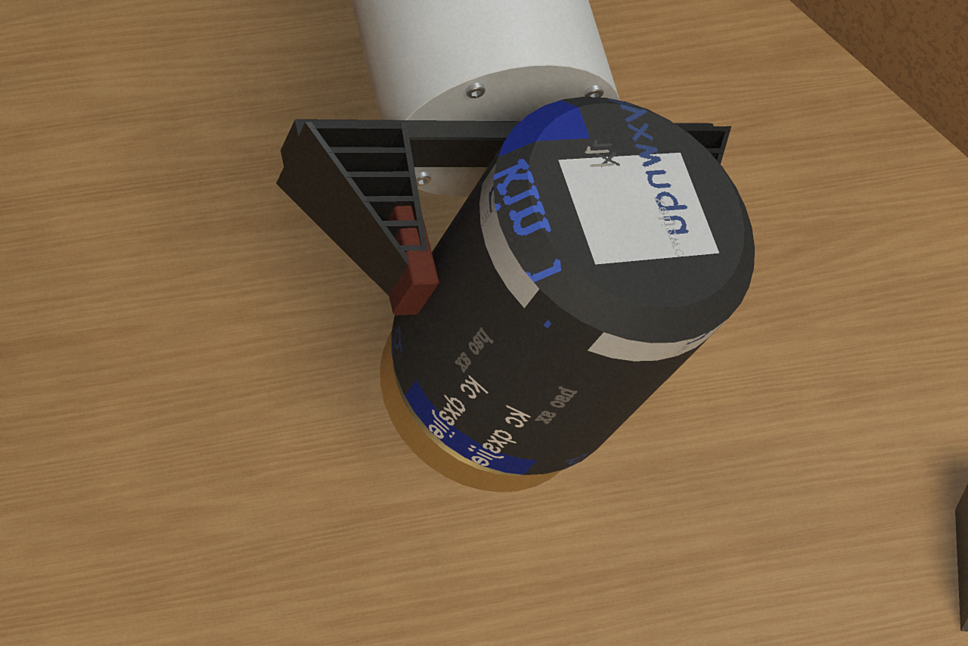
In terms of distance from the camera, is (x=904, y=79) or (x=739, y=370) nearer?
(x=739, y=370)

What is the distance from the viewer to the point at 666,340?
383 millimetres

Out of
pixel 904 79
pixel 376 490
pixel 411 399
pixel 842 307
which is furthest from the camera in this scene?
pixel 904 79

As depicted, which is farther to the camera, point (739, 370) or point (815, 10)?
point (815, 10)

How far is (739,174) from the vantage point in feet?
2.244

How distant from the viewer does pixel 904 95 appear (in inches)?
27.59

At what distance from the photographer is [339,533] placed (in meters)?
0.600

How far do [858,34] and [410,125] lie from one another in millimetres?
328

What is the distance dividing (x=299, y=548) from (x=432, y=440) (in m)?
0.167

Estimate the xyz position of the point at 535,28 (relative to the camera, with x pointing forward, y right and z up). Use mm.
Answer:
(433, 13, 75)

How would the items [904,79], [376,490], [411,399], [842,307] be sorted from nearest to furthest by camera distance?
1. [411,399]
2. [376,490]
3. [842,307]
4. [904,79]

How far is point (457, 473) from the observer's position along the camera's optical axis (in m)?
0.452

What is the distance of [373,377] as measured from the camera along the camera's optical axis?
2.083 ft

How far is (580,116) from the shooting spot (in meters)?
0.398

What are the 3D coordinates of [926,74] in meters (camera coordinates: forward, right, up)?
(0.681, 0.177, 0.099)

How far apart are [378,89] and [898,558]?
0.866 ft

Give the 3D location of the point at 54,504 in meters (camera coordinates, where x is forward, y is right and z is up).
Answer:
(0.608, -0.153, -0.065)

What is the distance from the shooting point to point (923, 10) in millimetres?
661

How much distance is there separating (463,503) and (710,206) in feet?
0.767

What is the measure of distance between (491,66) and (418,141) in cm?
2.7

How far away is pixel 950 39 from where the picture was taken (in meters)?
0.657

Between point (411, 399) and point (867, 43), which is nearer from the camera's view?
point (411, 399)

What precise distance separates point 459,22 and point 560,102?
4.4 cm
